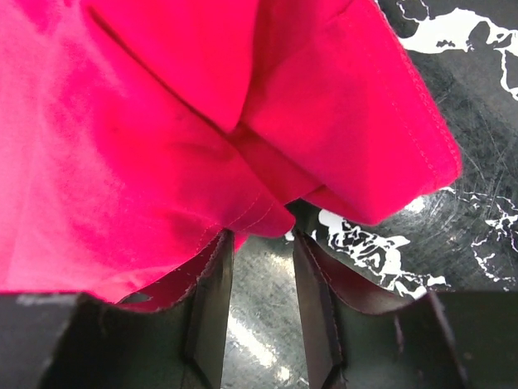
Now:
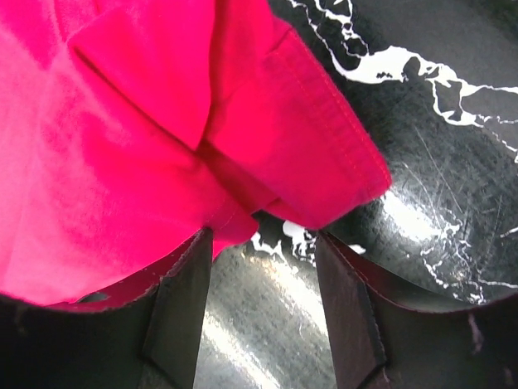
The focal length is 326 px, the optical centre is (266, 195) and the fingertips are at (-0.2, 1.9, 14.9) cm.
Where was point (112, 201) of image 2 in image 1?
[129, 197]
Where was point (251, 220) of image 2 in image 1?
[287, 212]
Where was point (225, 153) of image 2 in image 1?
[266, 135]
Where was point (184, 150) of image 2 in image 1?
[215, 134]
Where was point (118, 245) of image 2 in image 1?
[135, 242]
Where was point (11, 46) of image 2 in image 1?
out of view
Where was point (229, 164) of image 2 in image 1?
[266, 148]
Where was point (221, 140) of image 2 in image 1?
[262, 122]
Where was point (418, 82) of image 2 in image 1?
[485, 52]
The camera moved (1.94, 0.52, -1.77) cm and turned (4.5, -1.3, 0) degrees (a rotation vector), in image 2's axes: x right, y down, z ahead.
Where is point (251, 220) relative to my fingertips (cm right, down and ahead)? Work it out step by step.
Same point in image 1: (287, 212)
Lens distortion: small
Corrected for the turn = (287, 212) rotated by (-4.5, 1.3, 0) degrees = (295, 238)
Disparity in x = 295 - 251 = 44 px
Pixels from centre = 295 - 266 = 29 px
Depth = (focal length · move right - pixels from centre · move ahead) / disparity = (326 · 1.94 - 29 · (-1.77)) / 44 = (632.44 - (-51.33)) / 44 = 683.77 / 44 = 15.5 cm
Right of the camera = (x - centre x) · depth / focal length = (251 - 266) · 15.5 / 326 = -0.7 cm
Down from the camera = (y - centre y) · depth / focal length = (220 - 195) · 15.5 / 326 = 1.2 cm
From the fingertips = (right, down, depth) - fingertips = (-0.7, 1.2, 15.5) - (-0.2, 1.9, 14.9) = (-0.5, -0.7, 0.6) cm
Between the fingers? maybe
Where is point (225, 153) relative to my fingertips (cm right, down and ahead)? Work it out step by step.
Same point in image 1: (266, 135)
Lens distortion: small
Corrected for the turn = (266, 135) rotated by (-4.5, 1.3, 0) degrees = (273, 161)
Disparity in x = 273 - 225 = 48 px
Pixels from centre = 273 - 266 = 7 px
Depth = (focal length · move right - pixels from centre · move ahead) / disparity = (326 · 1.94 - 7 · (-1.77)) / 48 = (632.44 - (-12.39)) / 48 = 644.83 / 48 = 13.4 cm
Right of the camera = (x - centre x) · depth / focal length = (225 - 266) · 13.4 / 326 = -1.7 cm
Down from the camera = (y - centre y) · depth / focal length = (153 - 195) · 13.4 / 326 = -1.7 cm
From the fingertips = (right, down, depth) - fingertips = (-1.7, -1.7, 13.4) - (-0.2, 1.9, 14.9) = (-1.5, -3.6, -1.5) cm
Between the fingers? no
